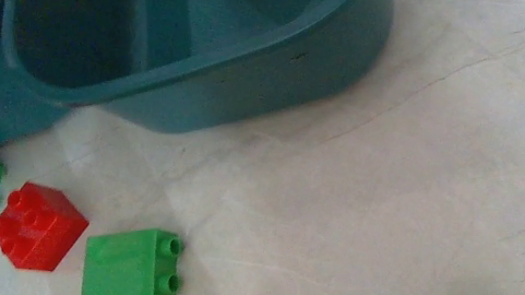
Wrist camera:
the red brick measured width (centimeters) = 3.6
